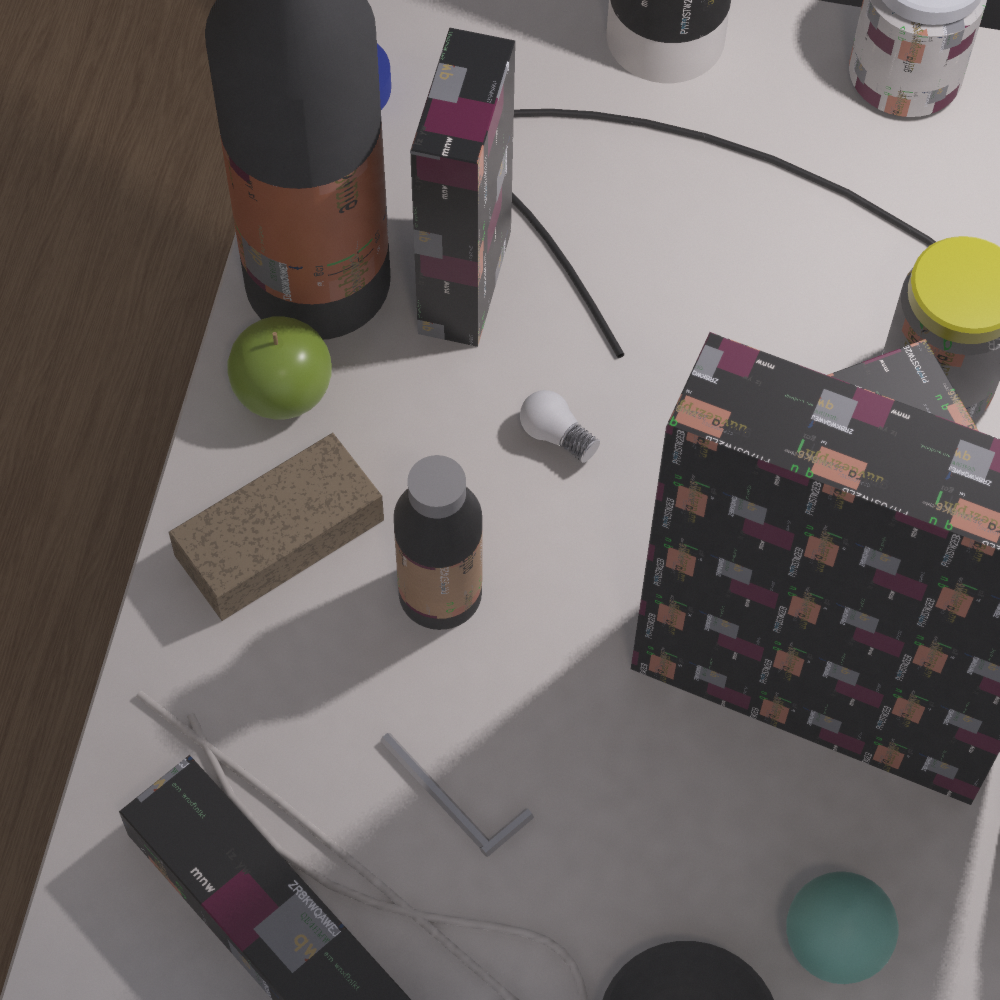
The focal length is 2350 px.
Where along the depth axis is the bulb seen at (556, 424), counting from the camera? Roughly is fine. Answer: Approximately 1.3 meters
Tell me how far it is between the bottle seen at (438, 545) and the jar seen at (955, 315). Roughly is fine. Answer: Approximately 0.3 meters
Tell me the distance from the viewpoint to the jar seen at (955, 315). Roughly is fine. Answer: Approximately 1.3 meters
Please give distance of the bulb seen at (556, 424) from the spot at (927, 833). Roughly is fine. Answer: Approximately 0.3 meters
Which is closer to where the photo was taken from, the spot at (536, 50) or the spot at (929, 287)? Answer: The spot at (929, 287)
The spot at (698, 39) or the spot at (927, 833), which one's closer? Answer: The spot at (927, 833)
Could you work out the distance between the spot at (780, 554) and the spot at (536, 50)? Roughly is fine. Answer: Approximately 0.5 meters
